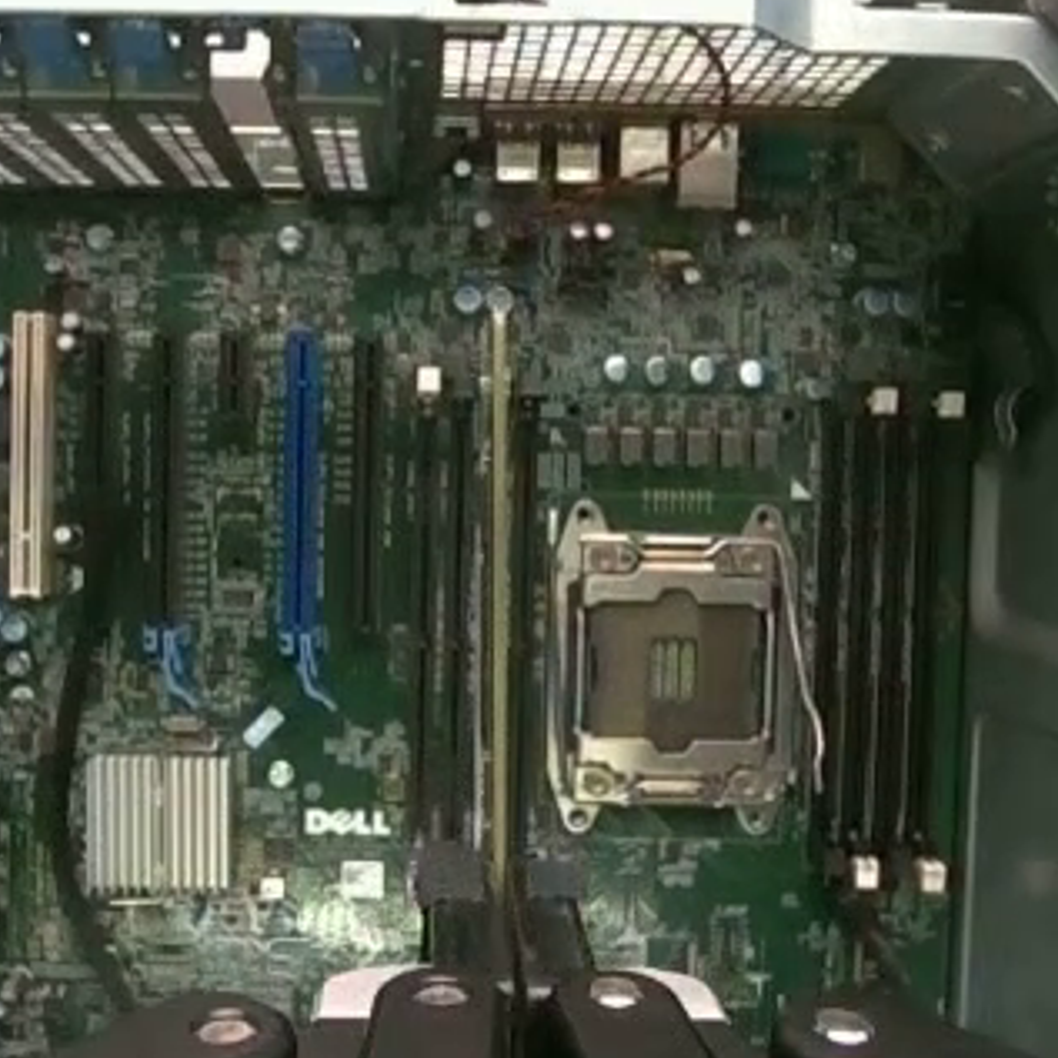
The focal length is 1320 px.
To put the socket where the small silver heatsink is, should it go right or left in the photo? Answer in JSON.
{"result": "left"}
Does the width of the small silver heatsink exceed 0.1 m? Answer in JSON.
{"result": false}
